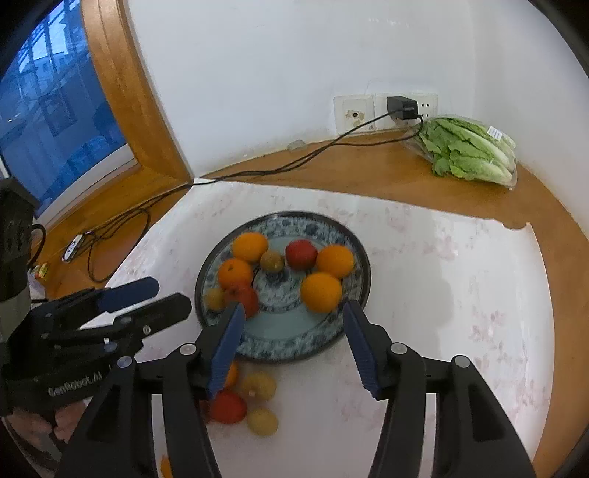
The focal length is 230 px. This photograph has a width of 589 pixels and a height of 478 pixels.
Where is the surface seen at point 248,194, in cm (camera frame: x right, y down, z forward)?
(-7.4, -8.5, 35.7)

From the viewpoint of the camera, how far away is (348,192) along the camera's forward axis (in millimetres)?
316

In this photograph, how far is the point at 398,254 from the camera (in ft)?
0.736

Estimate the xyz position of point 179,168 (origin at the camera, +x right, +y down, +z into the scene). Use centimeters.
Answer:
(-24.4, -16.6, 41.7)

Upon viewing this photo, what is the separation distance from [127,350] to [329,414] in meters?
0.147

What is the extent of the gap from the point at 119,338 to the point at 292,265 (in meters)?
0.164

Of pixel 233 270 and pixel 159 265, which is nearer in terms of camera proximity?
pixel 233 270

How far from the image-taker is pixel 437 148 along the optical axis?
309mm

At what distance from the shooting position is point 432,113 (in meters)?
0.404

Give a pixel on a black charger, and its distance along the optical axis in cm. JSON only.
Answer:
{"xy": [402, 107], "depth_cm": 33.9}

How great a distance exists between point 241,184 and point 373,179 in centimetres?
22.4

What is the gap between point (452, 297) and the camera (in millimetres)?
176

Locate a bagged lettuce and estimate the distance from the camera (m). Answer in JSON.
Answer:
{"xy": [471, 151], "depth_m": 0.267}

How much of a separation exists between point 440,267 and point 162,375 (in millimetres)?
245

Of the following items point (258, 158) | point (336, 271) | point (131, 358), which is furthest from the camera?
point (258, 158)

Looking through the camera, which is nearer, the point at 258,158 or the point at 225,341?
the point at 225,341

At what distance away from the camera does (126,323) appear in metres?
0.090

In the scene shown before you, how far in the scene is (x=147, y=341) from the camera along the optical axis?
8.09 inches

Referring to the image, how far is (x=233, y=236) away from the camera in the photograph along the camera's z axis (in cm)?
26.4
